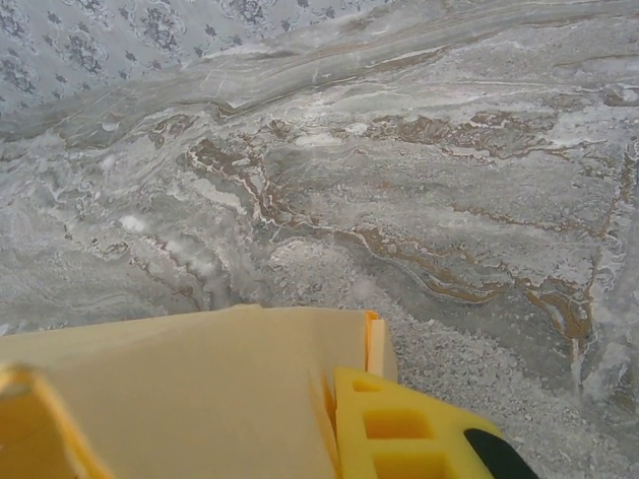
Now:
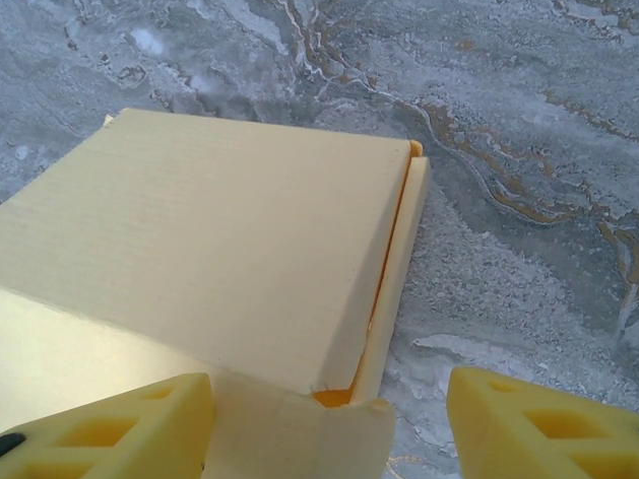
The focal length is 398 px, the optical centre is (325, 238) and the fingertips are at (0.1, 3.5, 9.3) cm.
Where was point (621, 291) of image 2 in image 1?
[565, 348]
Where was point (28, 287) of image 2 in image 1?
out of view
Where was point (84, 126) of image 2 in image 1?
[67, 296]
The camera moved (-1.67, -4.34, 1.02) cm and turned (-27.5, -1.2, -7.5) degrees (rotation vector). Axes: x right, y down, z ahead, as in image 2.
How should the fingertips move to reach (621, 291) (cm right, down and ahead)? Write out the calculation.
In image 1: (565, 348)
Lens distortion: small
Without the rotation = (565, 348) rotated by (27.5, 1.2, 7.5) degrees = (565, 184)
Disparity in y = 184 - 291 = -107 px
Pixels from centre = 184 - 238 = -54 px
Depth = (focal length × move down - pixels from centre × move ahead) / disparity = (398 × (-4.34) - (-54) × 1.02) / (-107) = (-1727.32 - (-55.08)) / (-107) = -1672.24 / (-107) = 15.6 cm
Right of the camera ≈ 11.8 cm
Down from the camera ≈ 2.1 cm
From the fingertips = (right, down, depth) - fingertips = (11.8, 2.1, 15.6) - (0.1, 3.5, 9.3) = (11.7, -1.4, 6.3) cm
Between the fingers? no
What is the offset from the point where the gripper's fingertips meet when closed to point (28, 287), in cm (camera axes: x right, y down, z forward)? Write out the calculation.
In image 1: out of view, so can't triangulate
Depth by eye ≈ 12.0 cm
Right of the camera = (x - centre x) × depth / focal length = (28 - 325) × 12.0 / 398 = -9.0 cm
Down from the camera = (y - centre y) × depth / focal length = (287 - 238) × 12.0 / 398 = 1.5 cm
From the fingertips = (right, down, depth) - fingertips = (-9.0, 1.5, 12.0) - (0.1, 3.5, 9.3) = (-9.1, -2.0, 2.7) cm
Between the fingers? no
